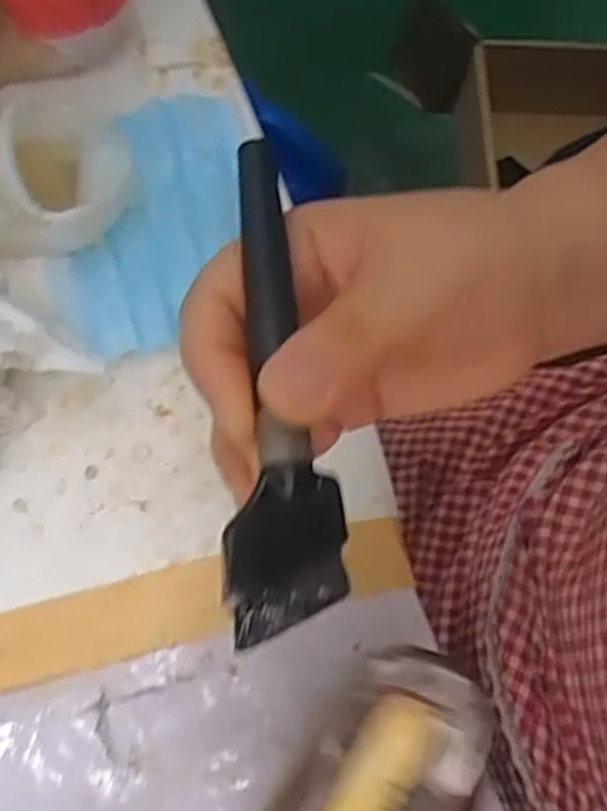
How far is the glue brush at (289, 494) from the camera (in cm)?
21.5
